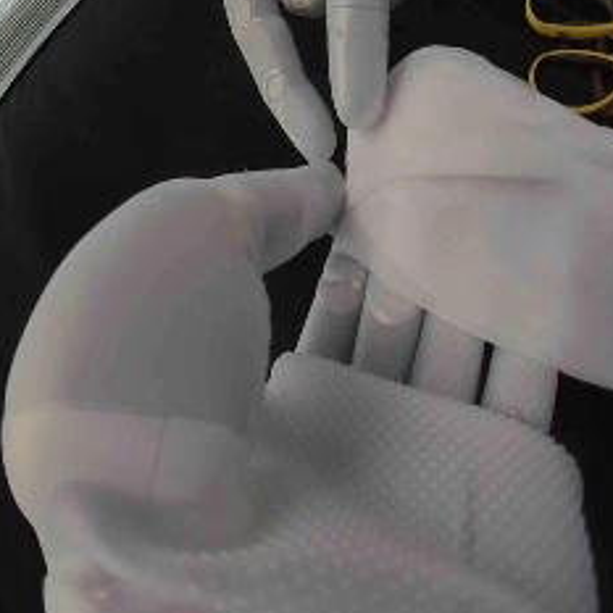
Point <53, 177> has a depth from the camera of 28.5 in.
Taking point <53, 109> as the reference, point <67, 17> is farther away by 5.2 in.
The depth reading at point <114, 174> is 27.9 in.
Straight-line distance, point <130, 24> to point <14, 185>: 21.1 in.
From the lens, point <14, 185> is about 28.7 in away.
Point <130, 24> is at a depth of 33.9 in.
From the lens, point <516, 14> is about 25.9 in away.
